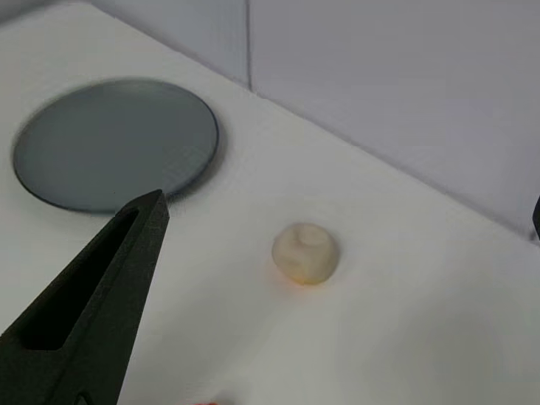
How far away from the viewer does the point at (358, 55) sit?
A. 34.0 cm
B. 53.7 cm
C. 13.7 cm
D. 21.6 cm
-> B
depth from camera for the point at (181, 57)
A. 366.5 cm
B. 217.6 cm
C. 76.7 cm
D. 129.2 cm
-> C
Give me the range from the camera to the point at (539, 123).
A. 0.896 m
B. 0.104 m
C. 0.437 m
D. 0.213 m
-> C
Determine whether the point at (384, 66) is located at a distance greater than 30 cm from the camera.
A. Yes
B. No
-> A
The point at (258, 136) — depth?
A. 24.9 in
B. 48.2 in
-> A
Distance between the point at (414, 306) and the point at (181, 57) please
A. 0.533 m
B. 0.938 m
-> A
